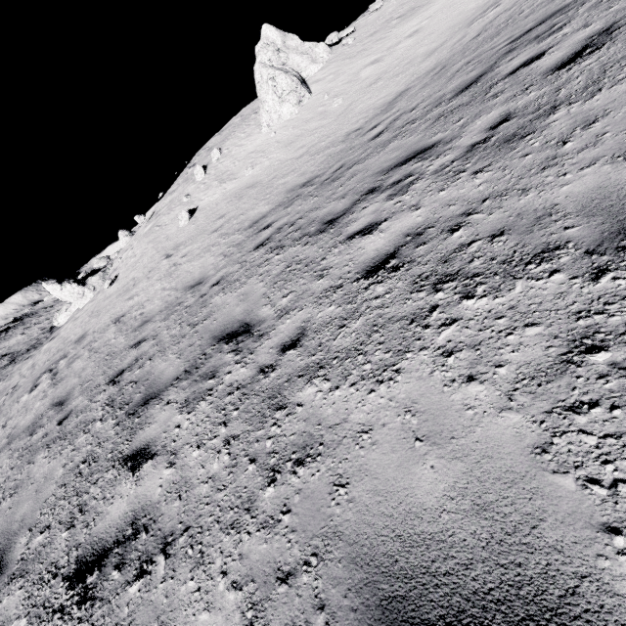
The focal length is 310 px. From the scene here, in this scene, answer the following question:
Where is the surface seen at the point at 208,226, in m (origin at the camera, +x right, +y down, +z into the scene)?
(-3.77, -3.14, 11.34)

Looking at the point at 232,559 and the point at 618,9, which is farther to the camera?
the point at 618,9

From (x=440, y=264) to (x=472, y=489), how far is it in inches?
77.9

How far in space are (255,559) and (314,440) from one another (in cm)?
82

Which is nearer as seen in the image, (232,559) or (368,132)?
(232,559)

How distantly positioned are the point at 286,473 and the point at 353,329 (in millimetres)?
1422

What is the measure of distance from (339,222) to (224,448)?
150 inches

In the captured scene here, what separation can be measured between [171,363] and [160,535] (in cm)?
300

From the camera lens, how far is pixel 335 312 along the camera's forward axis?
3.51m

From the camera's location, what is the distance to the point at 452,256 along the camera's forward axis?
2.94 metres

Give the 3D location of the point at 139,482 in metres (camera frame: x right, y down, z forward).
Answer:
(-1.88, 1.83, 3.38)

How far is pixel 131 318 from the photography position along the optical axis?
361 inches

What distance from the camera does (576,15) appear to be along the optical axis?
5.26 meters

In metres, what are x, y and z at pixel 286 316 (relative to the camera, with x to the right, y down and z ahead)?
(-0.35, 0.04, 4.11)

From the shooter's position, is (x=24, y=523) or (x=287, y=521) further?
(x=24, y=523)

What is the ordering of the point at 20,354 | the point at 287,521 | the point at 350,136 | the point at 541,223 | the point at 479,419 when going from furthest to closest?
the point at 20,354
the point at 350,136
the point at 541,223
the point at 287,521
the point at 479,419

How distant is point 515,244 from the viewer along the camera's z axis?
8.35 ft

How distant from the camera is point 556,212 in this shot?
2.51 metres

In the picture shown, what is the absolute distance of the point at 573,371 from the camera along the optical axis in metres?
1.66

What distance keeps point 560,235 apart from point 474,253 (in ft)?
1.99

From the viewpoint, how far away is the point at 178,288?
342 inches

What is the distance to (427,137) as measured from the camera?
556 centimetres

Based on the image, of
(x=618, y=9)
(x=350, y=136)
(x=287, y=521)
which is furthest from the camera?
(x=350, y=136)
